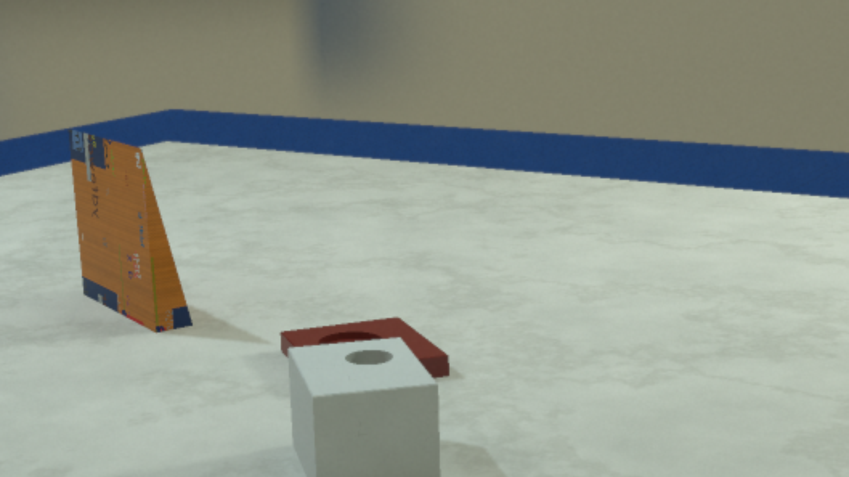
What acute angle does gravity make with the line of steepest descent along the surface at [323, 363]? Roughly 90 deg
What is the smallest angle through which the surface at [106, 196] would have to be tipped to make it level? Roughly 90 deg
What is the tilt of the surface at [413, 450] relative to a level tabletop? Roughly 90 deg
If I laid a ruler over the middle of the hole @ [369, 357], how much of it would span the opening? Roughly 2 cm
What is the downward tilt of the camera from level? Roughly 13 deg
